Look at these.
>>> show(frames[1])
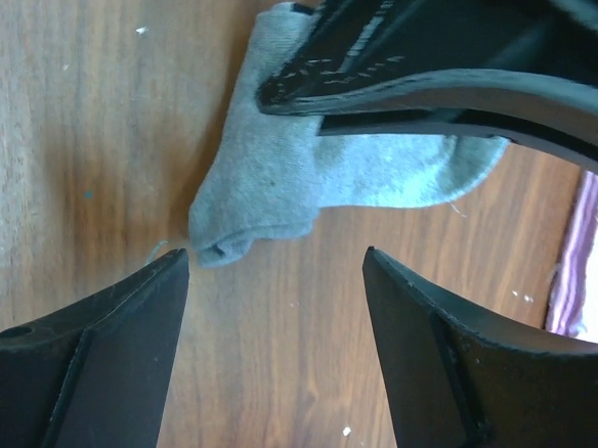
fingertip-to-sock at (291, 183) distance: 2.8 centimeters
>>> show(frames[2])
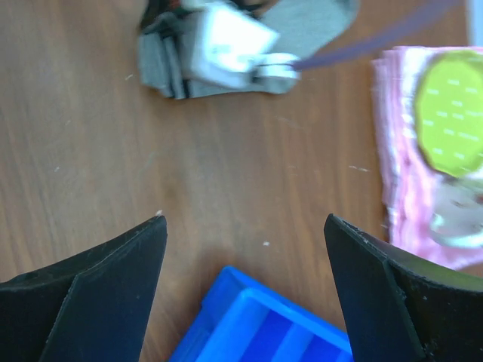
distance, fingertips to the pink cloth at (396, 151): 34.1 centimeters
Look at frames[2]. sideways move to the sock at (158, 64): 9.1 centimeters to the left
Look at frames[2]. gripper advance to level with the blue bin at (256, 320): 2.8 centimeters
